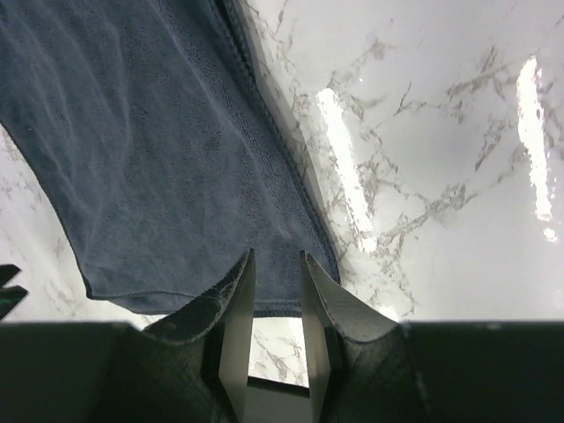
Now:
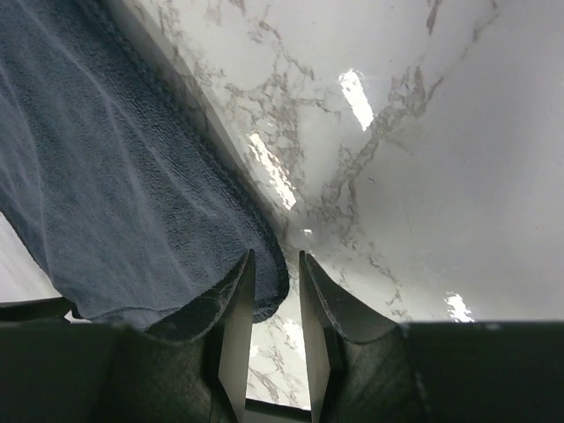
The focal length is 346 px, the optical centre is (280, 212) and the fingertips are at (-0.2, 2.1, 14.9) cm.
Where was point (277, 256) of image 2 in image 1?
[335, 274]
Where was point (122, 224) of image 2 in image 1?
[191, 226]
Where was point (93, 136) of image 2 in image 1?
[195, 158]
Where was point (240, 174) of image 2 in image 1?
[320, 213]
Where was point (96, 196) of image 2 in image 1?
[173, 201]
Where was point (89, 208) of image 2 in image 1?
[159, 207]
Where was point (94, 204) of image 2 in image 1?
[167, 205]
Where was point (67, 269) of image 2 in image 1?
[108, 251]
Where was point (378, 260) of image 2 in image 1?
[405, 286]
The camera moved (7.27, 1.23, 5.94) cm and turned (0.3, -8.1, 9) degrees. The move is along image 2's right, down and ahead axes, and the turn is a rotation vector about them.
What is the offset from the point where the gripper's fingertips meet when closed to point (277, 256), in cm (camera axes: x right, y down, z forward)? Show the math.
Match in image 1: (335, 274)
Lens distortion: small
With the camera's turn undone = (335, 274) rotated by (-0.3, 8.1, -9) degrees = (396, 264)
Parallax in x = 396 − 277 = 119 px
Pixels from centre = 396 − 280 = 116 px
Depth = (focal length × move right − pixels from centre × move ahead) ÷ parallax = (346 × 7.27 − 116 × 5.94) ÷ 119 = (2515.42 − 689.04) ÷ 119 = 1826.38 ÷ 119 = 15.3 cm
Right of the camera = (x − centre x) × depth ÷ focal length = (277 − 280) × 15.3 ÷ 346 = -0.1 cm
Down from the camera = (y − centre y) × depth ÷ focal length = (256 − 212) × 15.3 ÷ 346 = 1.9 cm
Offset = (right, down, depth) − fingertips = (-0.1, 1.9, 15.3) − (-0.2, 2.1, 14.9) = (0.1, -0.2, 0.4) cm
Is that point where the fingertips would close? yes
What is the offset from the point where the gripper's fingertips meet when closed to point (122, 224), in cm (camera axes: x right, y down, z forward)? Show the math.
Match in image 1: (191, 226)
Lens distortion: small
With the camera's turn undone = (191, 226) rotated by (-0.3, 8.1, -9) degrees = (245, 237)
Parallax in x = 245 − 122 = 123 px
Pixels from centre = 245 − 280 = -35 px
Depth = (focal length × move right − pixels from centre × move ahead) ÷ parallax = (346 × 7.27 − (-35) × 5.94) ÷ 123 = (2515.42 − (-207.9)) ÷ 123 = 2723.32 ÷ 123 = 22.1 cm
Right of the camera = (x − centre x) × depth ÷ focal length = (122 − 280) × 22.1 ÷ 346 = -10.1 cm
Down from the camera = (y − centre y) × depth ÷ focal length = (224 − 212) × 22.1 ÷ 346 = 0.8 cm
Offset = (right, down, depth) − fingertips = (-10.1, 0.8, 22.1) − (-0.2, 2.1, 14.9) = (-9.9, -1.3, 7.2) cm
Is that point where the fingertips would close? no
